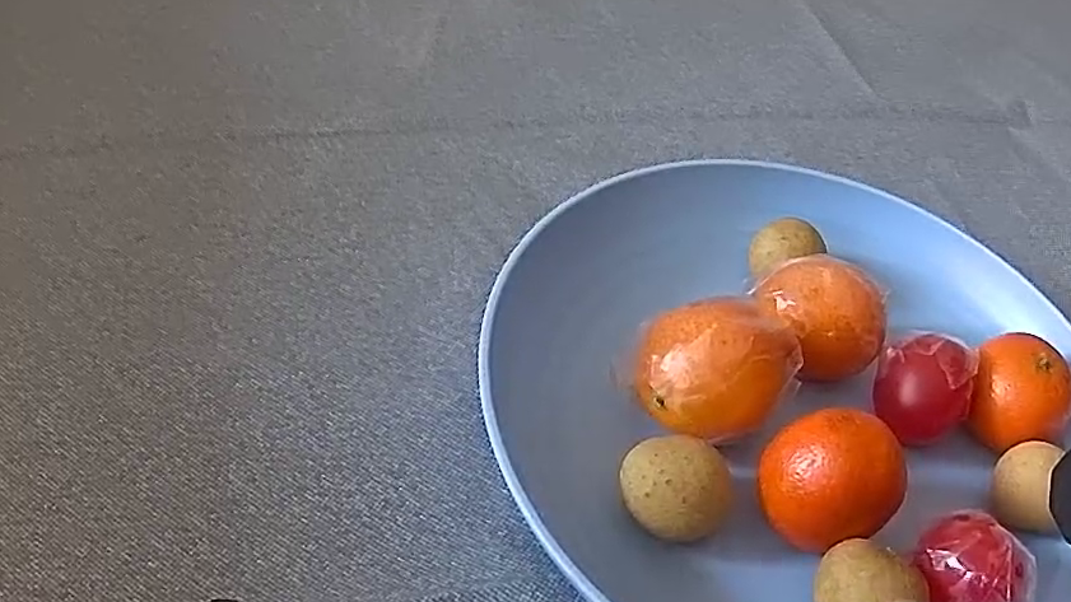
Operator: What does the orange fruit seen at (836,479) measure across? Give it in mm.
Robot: roughly 37 mm
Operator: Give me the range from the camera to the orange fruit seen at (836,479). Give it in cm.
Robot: The orange fruit seen at (836,479) sits about 22.1 cm away.
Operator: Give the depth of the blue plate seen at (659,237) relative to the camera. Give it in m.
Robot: Roughly 0.296 m from the viewpoint.
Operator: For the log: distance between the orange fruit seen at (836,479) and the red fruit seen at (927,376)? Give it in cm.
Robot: Estimated: 5.6 cm.
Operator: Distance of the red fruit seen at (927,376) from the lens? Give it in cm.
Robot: About 25.5 cm.
